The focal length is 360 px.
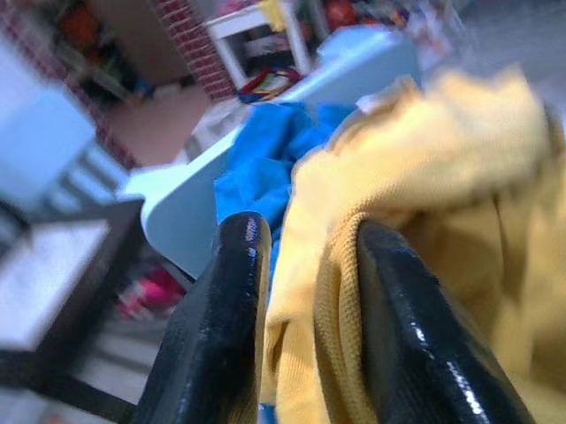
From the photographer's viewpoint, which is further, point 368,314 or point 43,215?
point 43,215

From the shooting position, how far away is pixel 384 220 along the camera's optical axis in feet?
0.330

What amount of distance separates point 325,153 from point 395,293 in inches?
5.26

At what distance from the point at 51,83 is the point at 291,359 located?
4.109 ft

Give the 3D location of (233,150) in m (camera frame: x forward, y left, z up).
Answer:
(0.345, 0.051, 0.059)

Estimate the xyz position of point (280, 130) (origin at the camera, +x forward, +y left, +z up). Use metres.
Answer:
(0.338, 0.005, 0.077)

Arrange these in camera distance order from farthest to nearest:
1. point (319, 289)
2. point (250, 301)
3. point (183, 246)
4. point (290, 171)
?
point (183, 246) → point (290, 171) → point (319, 289) → point (250, 301)

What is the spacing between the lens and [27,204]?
0.949m

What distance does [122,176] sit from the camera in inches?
46.33

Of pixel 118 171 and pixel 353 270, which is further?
pixel 118 171

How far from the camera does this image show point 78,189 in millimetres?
1058

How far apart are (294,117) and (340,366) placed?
29.2 cm

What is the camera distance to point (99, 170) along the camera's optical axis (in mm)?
1118

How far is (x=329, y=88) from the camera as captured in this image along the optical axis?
0.385m

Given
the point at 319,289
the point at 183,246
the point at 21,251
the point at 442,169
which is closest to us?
the point at 319,289

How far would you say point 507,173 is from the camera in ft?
0.407

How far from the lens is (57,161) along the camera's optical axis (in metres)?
1.012

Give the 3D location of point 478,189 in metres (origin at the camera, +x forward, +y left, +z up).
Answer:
(0.116, -0.063, 0.007)

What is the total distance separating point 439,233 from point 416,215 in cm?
1.1

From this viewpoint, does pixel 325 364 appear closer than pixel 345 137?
Yes

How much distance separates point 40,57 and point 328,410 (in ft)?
4.278

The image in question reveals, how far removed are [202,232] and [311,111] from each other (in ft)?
0.566

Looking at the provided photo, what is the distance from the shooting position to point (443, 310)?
0.200ft
